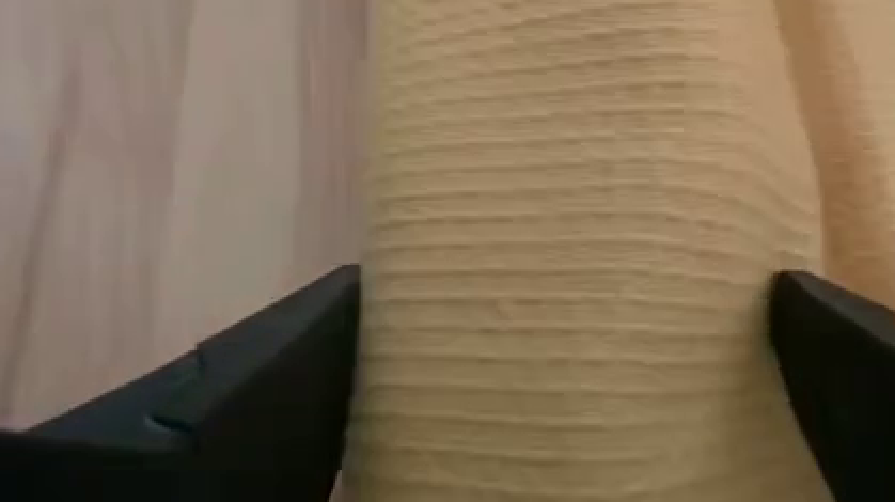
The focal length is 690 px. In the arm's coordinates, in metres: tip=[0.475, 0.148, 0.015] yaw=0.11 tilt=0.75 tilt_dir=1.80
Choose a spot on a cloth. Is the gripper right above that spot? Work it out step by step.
Cloth: pixel (842, 67)
Spot straight below the gripper: (582, 292)
Offset right in the image ~ 0.053 m
Offset up in the image ~ 0.049 m
Image right, in the arm's axes = (cos(yaw), sin(yaw)) = (cos(0.11), sin(0.11)) = (0.994, 0.110)
Image up, in the arm's axes = (-sin(yaw), cos(yaw)) = (-0.110, 0.994)
Move = offset right * image right + offset up * image up = 0.053 * (0.994, 0.110) + 0.049 * (-0.110, 0.994) = (0.047, 0.055) m
New position = tip + move = (0.475, 0.148) + (0.047, 0.055) = (0.522, 0.203) m
Length of the move = sqrt(0.047**2 + 0.055**2) = 0.072 m
Lined up (within 0.02 m)? 0.072 >= 0.02, so no
